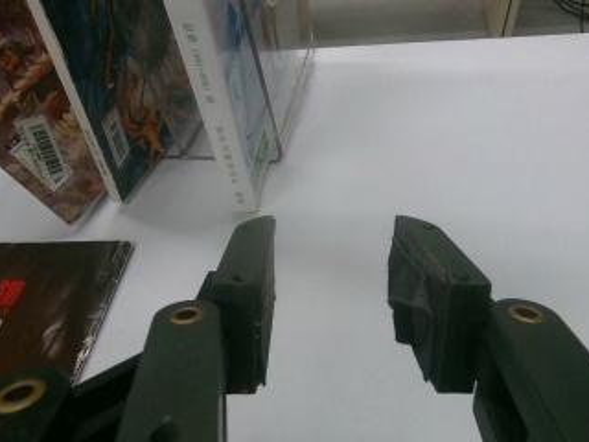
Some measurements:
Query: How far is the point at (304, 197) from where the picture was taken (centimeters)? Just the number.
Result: 26.8
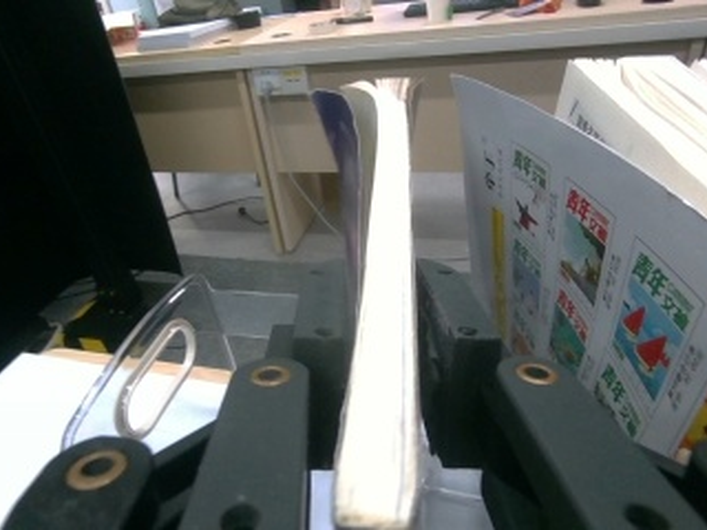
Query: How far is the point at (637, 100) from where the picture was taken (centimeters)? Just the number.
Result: 14.4
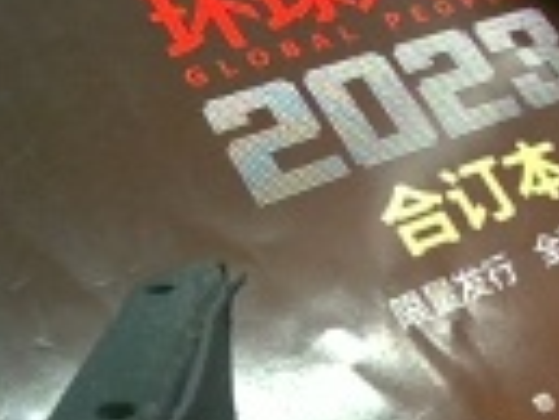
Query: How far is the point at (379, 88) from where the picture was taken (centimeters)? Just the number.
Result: 17.7
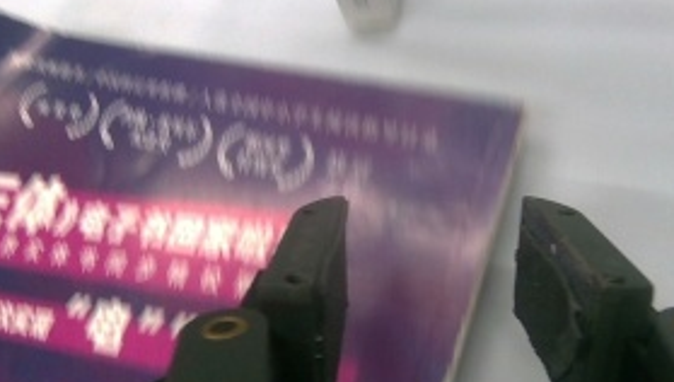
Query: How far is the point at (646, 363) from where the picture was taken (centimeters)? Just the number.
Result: 6.1
